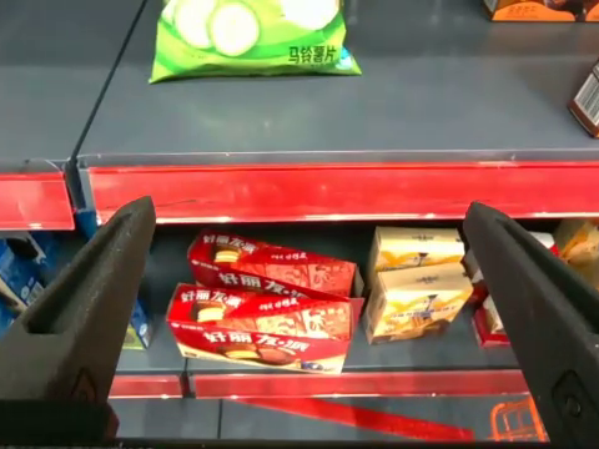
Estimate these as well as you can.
Say which is more distant from the camera: pixel (407,317) or pixel (353,28).
a. pixel (353,28)
b. pixel (407,317)
b
I'm trying to tell which is farther from the camera, pixel (167,212) or pixel (225,296).
a. pixel (225,296)
b. pixel (167,212)
a
Range to pixel (155,165)?
a. 2.8 inches
b. 5.5 inches
c. 21.7 inches
d. 10.9 inches
d
is pixel (142,96) further away than 9 inches from cam
a. Yes
b. No
a
Would pixel (587,100) be more than 7 inches from the camera in this shot?
a. Yes
b. No
a
I want to know how far pixel (407,317) is from pixel (353,28).
a. 14.9 inches
b. 24.1 inches
a
Measure pixel (155,165) to pixel (225,296), straight line.
a. 5.5 inches
b. 11.1 inches
c. 2.7 inches
d. 1.4 inches
b
